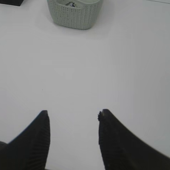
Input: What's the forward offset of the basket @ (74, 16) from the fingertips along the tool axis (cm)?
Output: ~39.1 cm.
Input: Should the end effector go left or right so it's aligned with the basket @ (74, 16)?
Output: Right.
